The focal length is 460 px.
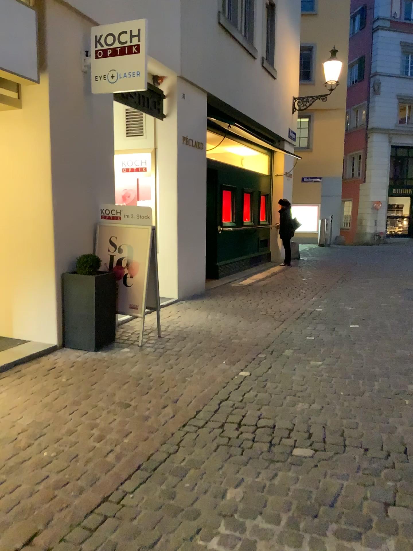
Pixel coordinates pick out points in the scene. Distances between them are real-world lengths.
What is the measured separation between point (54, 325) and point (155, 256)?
1.16 meters

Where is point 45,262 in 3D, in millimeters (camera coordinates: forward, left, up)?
(4230, 1490, 64)

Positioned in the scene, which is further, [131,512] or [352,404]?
[352,404]

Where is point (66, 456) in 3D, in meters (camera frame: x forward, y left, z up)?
(2.43, 0.74, -0.99)

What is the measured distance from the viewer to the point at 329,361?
3883 mm

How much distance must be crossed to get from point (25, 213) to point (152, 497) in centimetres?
303

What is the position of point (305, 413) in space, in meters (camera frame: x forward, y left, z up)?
(2.92, -0.64, -0.92)

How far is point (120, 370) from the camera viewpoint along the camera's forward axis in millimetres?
3717

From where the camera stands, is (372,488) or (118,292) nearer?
(372,488)

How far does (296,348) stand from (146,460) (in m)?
2.24

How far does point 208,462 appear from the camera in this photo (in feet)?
7.77

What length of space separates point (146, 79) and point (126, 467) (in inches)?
132

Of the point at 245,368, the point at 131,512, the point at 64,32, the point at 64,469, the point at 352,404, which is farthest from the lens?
the point at 64,32

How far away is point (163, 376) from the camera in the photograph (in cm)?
361

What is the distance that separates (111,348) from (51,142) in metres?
1.94

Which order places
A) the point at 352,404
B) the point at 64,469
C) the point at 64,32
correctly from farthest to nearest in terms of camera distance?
the point at 64,32 → the point at 352,404 → the point at 64,469

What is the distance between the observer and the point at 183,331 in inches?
192

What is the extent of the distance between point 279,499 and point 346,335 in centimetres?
283

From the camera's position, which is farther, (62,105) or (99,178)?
(99,178)

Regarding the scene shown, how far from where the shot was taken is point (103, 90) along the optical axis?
170 inches

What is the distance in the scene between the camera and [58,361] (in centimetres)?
387

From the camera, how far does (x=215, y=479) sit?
2.21 metres

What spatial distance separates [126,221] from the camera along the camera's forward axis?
15.0ft
